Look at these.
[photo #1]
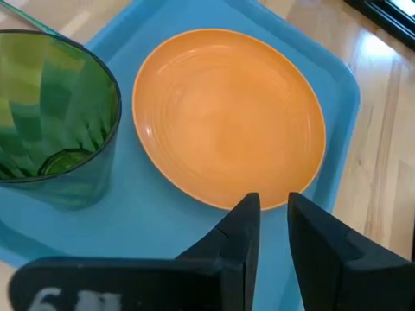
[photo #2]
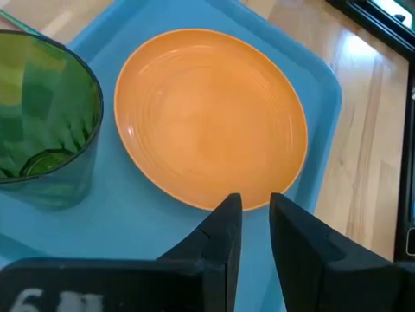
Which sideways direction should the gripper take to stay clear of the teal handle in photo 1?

Right

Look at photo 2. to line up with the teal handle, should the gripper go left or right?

Left

